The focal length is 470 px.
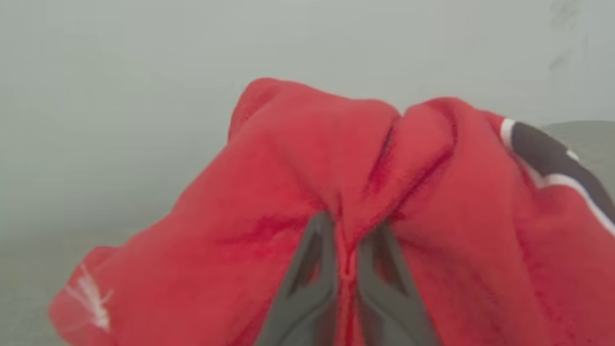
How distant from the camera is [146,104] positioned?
0.514 m

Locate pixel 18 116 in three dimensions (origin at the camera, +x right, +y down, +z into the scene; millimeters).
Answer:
(-277, -54, 477)

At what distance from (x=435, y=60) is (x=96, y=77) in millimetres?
408

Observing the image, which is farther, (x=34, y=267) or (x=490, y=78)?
(x=490, y=78)

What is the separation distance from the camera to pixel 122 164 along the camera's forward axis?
1.770 ft

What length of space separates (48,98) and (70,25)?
0.076m

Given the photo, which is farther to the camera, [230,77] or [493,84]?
[493,84]

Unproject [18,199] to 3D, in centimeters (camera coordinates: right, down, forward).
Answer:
(-30.3, 2.9, 51.8)

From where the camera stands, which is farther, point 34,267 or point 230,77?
point 230,77

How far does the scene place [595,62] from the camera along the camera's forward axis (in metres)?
0.755

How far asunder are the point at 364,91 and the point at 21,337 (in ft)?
1.491

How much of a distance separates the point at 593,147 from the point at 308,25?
358 mm

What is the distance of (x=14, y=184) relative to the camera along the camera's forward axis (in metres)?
0.508

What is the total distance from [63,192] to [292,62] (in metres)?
0.288

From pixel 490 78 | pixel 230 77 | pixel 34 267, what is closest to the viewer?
pixel 34 267

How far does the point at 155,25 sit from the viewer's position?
0.478m

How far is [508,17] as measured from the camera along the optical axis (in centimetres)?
63.3

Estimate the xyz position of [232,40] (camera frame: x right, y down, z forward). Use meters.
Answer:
(-0.079, -0.142, 0.512)

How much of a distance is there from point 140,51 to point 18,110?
12.6cm

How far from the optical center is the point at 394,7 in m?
0.560

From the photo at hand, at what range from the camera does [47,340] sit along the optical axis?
26.8cm

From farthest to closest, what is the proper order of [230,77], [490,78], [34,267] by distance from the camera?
[490,78] → [230,77] → [34,267]

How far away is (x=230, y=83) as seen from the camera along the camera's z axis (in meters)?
0.535
